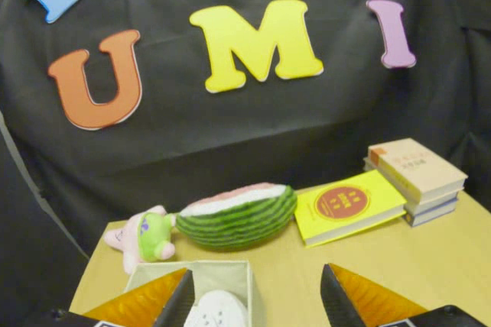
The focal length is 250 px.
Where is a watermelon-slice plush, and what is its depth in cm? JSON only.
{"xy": [238, 215], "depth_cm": 50.6}
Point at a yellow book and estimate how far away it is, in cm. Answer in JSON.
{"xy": [346, 205], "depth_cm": 57.4}
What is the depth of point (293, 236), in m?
0.59
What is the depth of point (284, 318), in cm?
36.9
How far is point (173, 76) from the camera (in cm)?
59.4
